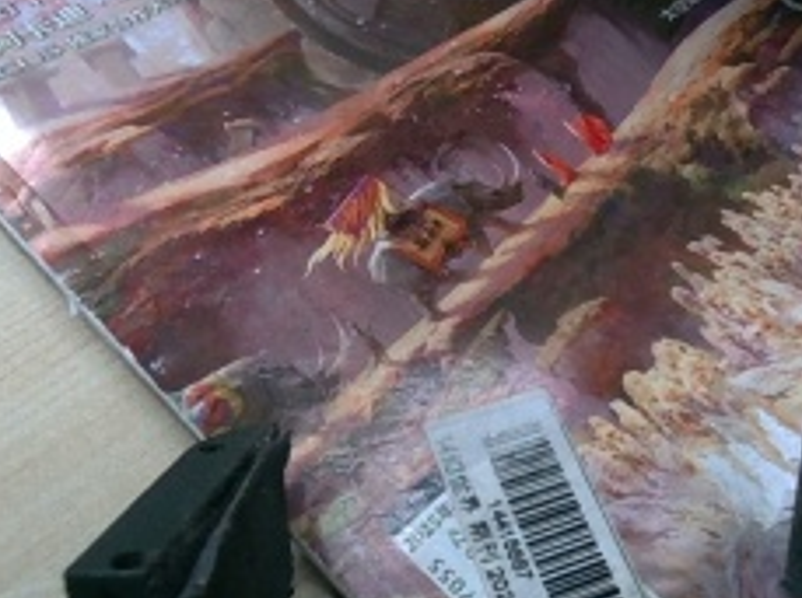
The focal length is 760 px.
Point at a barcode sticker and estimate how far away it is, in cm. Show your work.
Position in the image: (541, 543)
Edge pixels: (474, 563), (599, 507)
Size in the image = sqrt((599 - 474)**2 + (563 - 507)**2) = 137 px
Actual size ~ 1.9 cm
Depth = focal length * actual size / size in the image = 760 * 1.9 / 137 = 10.5 cm
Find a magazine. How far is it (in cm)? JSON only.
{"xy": [516, 236], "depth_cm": 13.0}
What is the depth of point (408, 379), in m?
0.114
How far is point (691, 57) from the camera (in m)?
0.156
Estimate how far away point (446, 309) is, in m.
0.121
